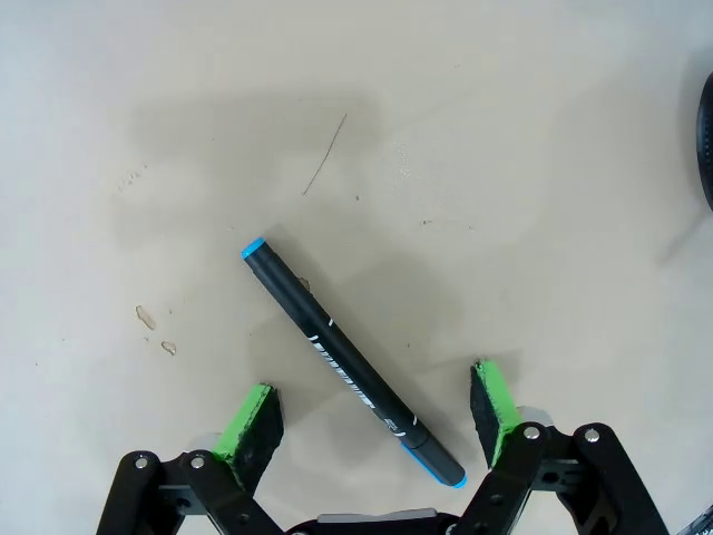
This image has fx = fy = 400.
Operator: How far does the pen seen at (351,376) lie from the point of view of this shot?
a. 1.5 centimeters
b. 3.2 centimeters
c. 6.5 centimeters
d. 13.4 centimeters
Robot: d. 13.4 centimeters
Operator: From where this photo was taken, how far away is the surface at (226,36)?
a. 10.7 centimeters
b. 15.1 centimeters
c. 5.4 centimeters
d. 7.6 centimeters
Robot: a. 10.7 centimeters
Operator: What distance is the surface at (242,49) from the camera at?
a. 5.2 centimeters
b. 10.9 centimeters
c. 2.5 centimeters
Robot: b. 10.9 centimeters
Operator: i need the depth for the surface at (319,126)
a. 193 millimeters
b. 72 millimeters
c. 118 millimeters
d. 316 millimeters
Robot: c. 118 millimeters
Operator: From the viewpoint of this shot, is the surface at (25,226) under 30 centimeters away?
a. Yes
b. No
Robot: a. Yes
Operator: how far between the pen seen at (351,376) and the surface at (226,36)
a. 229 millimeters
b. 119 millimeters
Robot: b. 119 millimeters
